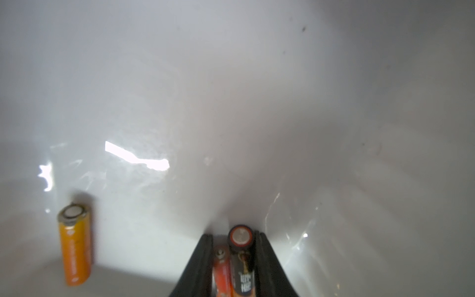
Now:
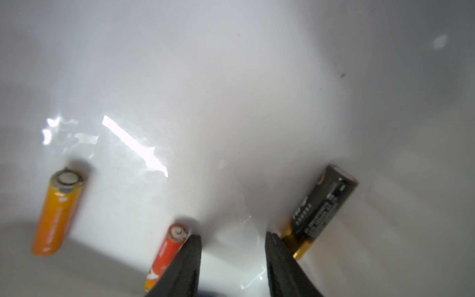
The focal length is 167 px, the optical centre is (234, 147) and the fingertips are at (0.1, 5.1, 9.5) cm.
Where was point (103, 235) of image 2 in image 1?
[125, 256]
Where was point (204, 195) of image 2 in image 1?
[205, 194]
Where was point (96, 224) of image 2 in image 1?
[116, 247]
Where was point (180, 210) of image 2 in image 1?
[186, 215]
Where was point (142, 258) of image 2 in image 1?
[168, 269]
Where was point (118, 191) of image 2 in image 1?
[123, 212]
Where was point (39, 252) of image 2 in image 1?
[72, 283]
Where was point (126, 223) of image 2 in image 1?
[141, 240]
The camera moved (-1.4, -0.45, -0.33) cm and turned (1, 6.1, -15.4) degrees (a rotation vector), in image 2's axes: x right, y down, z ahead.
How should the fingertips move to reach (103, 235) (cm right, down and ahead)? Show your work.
Match in image 1: (125, 256)
Lens distortion: small, but non-square pixels can throw off triangulation
Depth by eye ≈ 8.5 cm
Right of the camera ≈ -6.7 cm
Down from the camera ≈ 4.2 cm
From the fingertips = (right, down, depth) - fingertips = (-6.7, 4.2, 8.5) - (0.1, 5.1, 9.5) = (-6.8, -0.9, -1.0) cm
Between the fingers? no
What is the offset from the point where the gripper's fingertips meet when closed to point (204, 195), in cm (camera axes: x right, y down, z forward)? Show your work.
Match in image 1: (205, 194)
Lens distortion: small
With the camera's turn undone = (205, 194) rotated by (-1, -6.1, 15.4) degrees = (174, 186)
Shift in x = 174 - 204 = -30 px
Pixels from centre = 174 - 234 = -60 px
Depth = (focal length * move right - pixels from centre * move ahead) / shift = (167 * (-1.4) - (-60) * (-0.33)) / (-30) = (-233.8 - 19.8) / (-30) = -253.6 / (-30) = 8.5 cm
Right of the camera = (x - centre x) * depth / focal length = (204 - 234) * 8.5 / 167 = -1.5 cm
Down from the camera = (y - centre y) * depth / focal length = (195 - 147) * 8.5 / 167 = 2.4 cm
From the fingertips = (right, down, depth) - fingertips = (-1.5, 2.4, 8.5) - (0.1, 5.1, 9.5) = (-1.6, -2.7, -1.0) cm
Between the fingers? no
